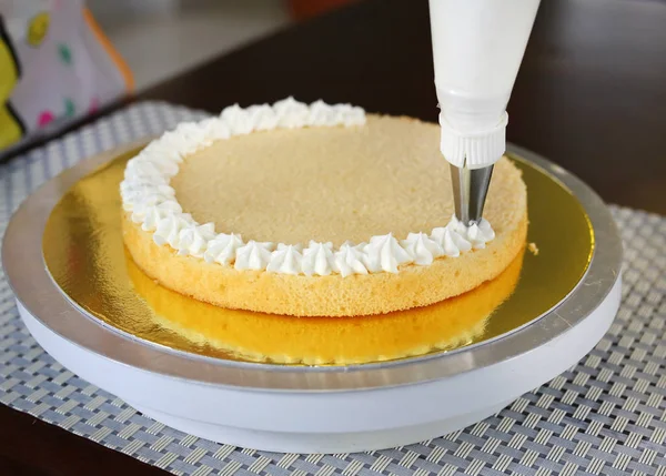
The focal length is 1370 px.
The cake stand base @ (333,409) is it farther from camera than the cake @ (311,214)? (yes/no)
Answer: No.
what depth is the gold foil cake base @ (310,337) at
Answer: Around 0.636 m.
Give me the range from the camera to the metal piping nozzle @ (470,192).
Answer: Around 0.654 m.
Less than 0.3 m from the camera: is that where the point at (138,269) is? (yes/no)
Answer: No.
